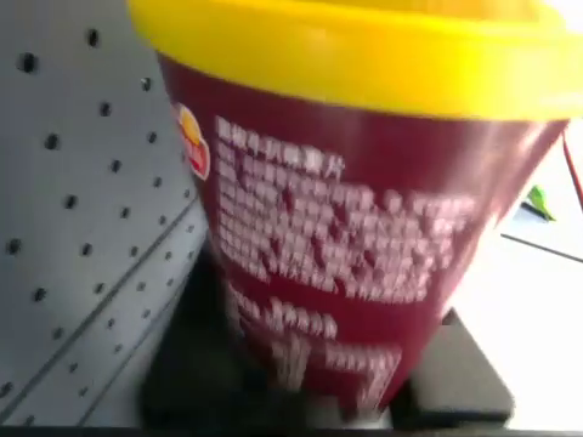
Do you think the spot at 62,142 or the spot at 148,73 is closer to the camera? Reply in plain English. The spot at 62,142 is the nearer one.
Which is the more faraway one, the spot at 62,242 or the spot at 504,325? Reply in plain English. Looks like the spot at 504,325.
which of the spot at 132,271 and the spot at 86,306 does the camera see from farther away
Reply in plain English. Probably the spot at 132,271.
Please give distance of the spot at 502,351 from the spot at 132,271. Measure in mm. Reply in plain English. The distance is about 207 millimeters.
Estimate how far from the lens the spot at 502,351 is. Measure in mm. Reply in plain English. Roughly 232 millimeters.
